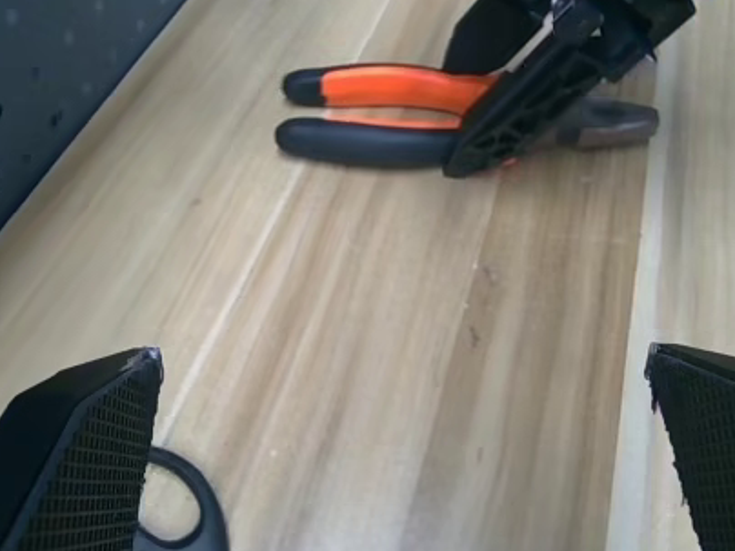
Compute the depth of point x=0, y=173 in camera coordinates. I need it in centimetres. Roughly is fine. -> It's roughly 27 centimetres from the lens.
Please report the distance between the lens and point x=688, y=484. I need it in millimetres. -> Close to 94 millimetres.
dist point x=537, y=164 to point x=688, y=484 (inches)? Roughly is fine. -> 9 inches
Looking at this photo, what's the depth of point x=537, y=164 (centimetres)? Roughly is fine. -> Close to 30 centimetres.
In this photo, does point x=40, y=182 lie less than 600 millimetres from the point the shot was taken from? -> yep
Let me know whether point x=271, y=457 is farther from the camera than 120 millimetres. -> yep
